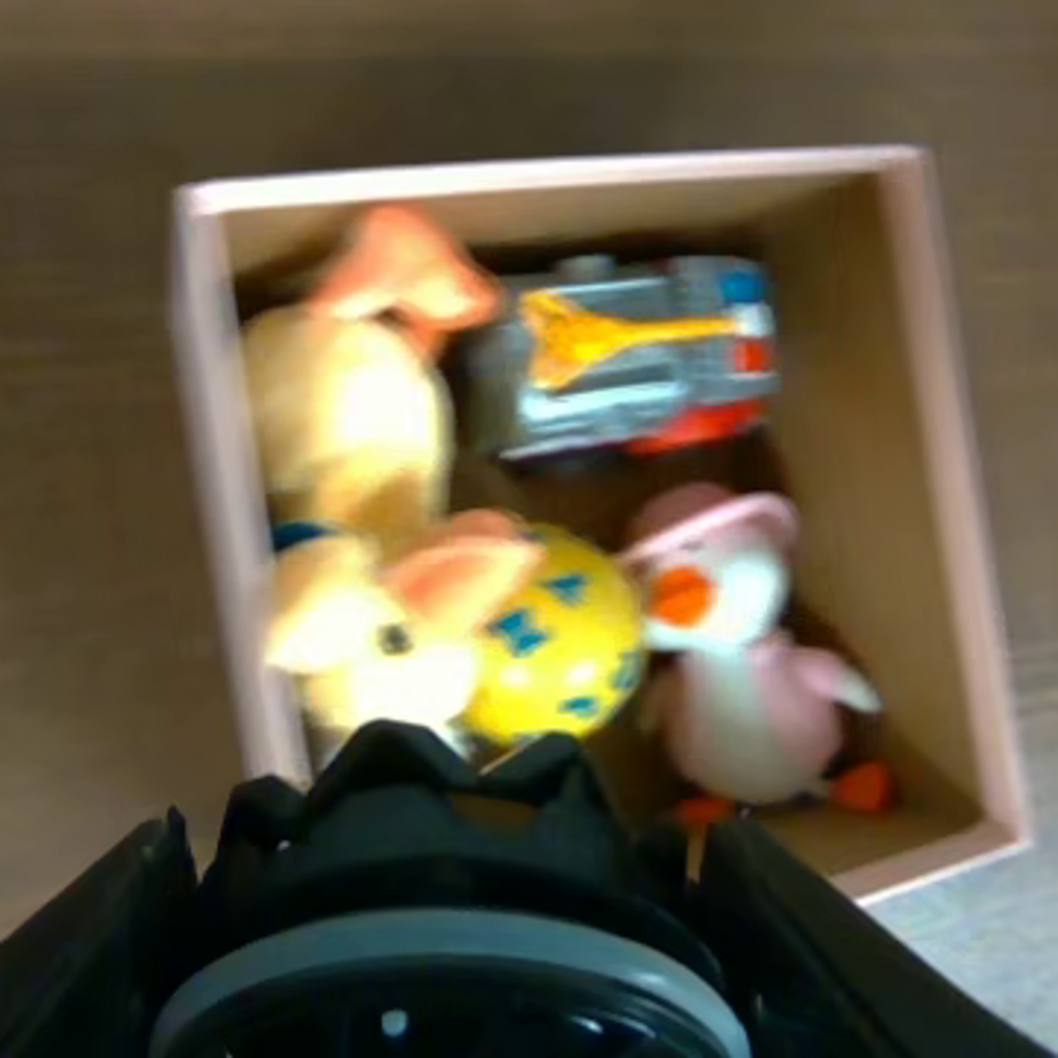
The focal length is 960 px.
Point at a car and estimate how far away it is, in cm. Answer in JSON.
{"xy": [665, 386], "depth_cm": 25.9}
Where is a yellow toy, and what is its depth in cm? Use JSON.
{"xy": [559, 650], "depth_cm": 25.0}
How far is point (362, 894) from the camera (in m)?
0.07
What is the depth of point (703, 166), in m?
0.24
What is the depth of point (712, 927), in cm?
8.9
